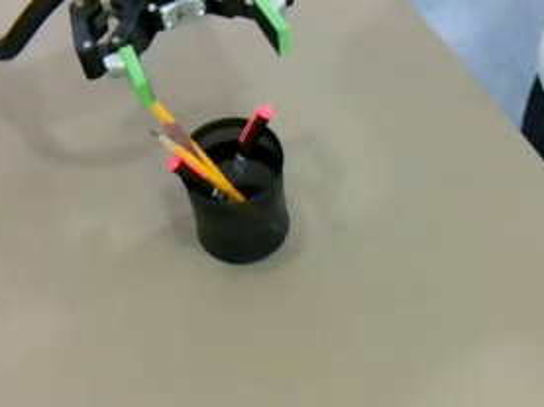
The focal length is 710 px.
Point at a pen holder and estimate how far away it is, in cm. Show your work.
Pixel: (238, 232)
Opposite edges: (227, 118), (237, 261)
Size in pixels = sqrt((237 - 227)**2 + (261 - 118)**2) = 143 px
True size ~ 12.0 cm
Distance from the camera = focal length * true size / size in pixels = 710 * 12.0 / 143 = 59.6 cm
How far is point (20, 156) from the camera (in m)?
0.657
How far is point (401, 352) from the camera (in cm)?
57.6
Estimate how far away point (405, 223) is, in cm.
62.7
